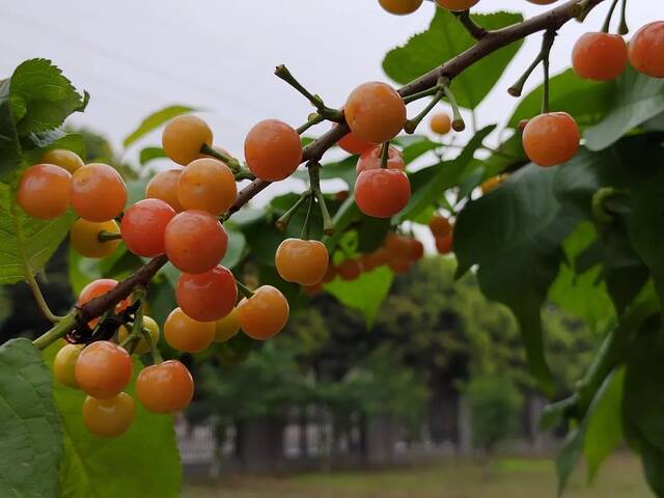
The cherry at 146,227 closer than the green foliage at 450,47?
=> yes
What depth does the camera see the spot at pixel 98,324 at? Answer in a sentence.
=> The camera is separated from the spot at pixel 98,324 by 29.4 centimeters.
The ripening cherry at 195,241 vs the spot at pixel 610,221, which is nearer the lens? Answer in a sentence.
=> Comparing the ripening cherry at 195,241 and the spot at pixel 610,221, the smaller distance from the camera belongs to the ripening cherry at 195,241.
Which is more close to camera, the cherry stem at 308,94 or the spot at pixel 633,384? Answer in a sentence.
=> Depth-wise, of the cherry stem at 308,94 and the spot at pixel 633,384, the nearer is the cherry stem at 308,94.
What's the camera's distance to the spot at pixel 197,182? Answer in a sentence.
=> Along the camera's viewing axis, the spot at pixel 197,182 is 26.2 centimeters out.
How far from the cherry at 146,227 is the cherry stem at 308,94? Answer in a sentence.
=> Measured in 3D, the distance from the cherry stem at 308,94 to the cherry at 146,227 is 4.7 centimeters.
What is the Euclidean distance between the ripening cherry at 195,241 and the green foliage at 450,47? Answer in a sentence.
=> The distance from the ripening cherry at 195,241 to the green foliage at 450,47 is 18.0 centimeters.
